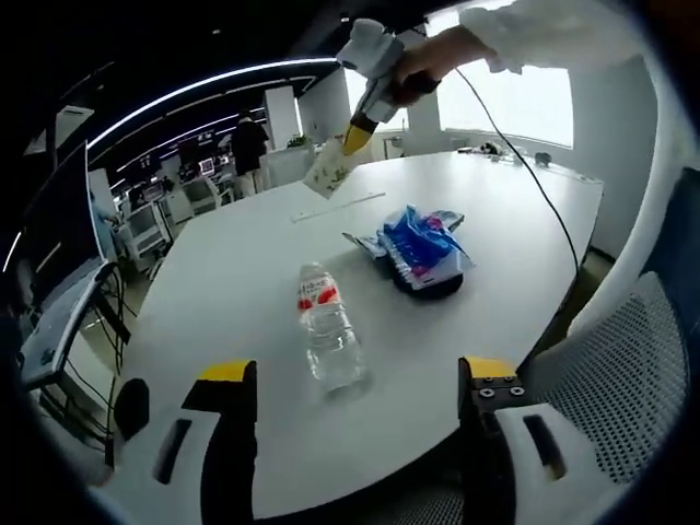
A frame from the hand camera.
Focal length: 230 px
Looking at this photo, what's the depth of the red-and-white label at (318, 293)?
Estimated at 23.9 centimeters.
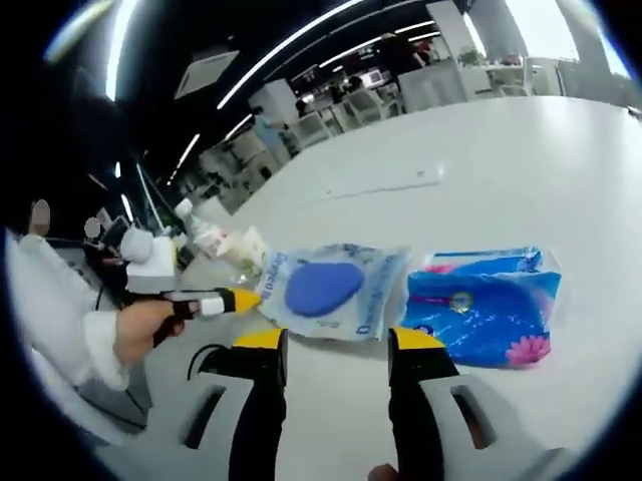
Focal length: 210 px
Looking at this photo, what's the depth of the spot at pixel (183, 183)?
Estimated at 424.5 centimeters.
